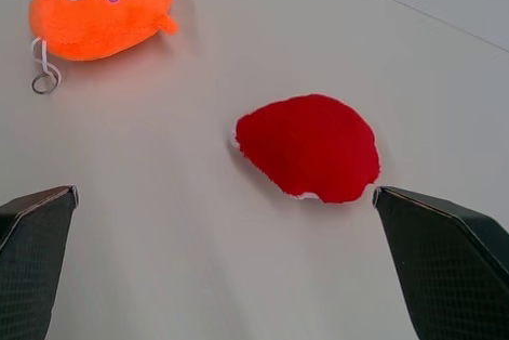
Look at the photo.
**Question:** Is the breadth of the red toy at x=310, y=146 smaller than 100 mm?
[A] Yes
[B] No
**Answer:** A

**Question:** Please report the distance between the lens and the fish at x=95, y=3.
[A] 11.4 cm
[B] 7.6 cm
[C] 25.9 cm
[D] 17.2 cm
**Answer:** C

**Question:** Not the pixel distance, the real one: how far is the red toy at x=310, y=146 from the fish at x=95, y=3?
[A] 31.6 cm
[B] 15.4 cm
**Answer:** B

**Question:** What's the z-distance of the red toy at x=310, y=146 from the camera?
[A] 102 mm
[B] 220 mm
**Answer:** B

